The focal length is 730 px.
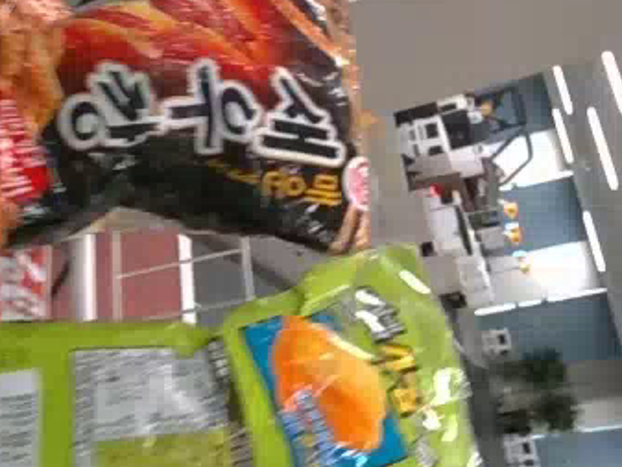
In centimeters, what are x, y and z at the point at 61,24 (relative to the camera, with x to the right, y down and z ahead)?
(-11.0, -9.2, 31.0)

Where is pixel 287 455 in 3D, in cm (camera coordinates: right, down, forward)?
(-0.9, 8.2, 27.2)

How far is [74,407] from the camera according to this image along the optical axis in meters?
0.261

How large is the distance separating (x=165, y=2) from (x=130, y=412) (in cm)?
18.3

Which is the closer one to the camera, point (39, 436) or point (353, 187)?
point (39, 436)

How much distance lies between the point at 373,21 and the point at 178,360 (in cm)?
180.4

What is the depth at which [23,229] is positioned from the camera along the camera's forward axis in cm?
31.1

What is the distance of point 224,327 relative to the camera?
286 millimetres

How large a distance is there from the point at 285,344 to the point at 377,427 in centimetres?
4.8

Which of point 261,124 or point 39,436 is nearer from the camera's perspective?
point 39,436

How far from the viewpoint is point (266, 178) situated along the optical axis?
32.2cm

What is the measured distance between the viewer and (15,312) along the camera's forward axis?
1.139ft

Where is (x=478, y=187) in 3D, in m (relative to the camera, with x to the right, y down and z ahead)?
(1.707, -0.481, 7.647)

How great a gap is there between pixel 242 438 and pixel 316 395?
0.110ft

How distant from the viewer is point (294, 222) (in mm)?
331

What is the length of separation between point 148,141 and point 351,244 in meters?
0.103

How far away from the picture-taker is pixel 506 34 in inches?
80.58

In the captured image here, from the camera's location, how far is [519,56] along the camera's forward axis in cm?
214.4

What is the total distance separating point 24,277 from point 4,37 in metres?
0.121

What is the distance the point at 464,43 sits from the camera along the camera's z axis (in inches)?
81.64
